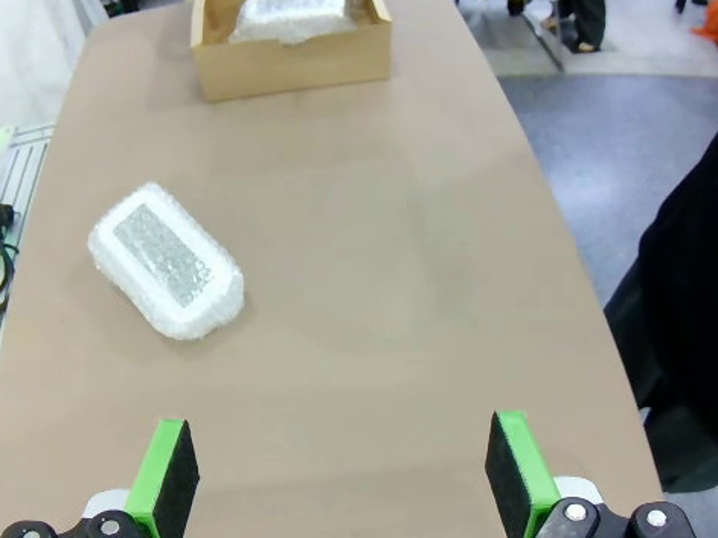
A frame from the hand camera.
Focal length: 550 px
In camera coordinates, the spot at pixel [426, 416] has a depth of 18 in.
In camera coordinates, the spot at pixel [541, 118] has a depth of 78 in.
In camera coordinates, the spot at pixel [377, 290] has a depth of 20 in.
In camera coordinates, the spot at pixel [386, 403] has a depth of 18 in.
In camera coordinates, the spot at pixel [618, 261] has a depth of 64 in.
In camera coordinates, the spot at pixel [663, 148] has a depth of 75 in.
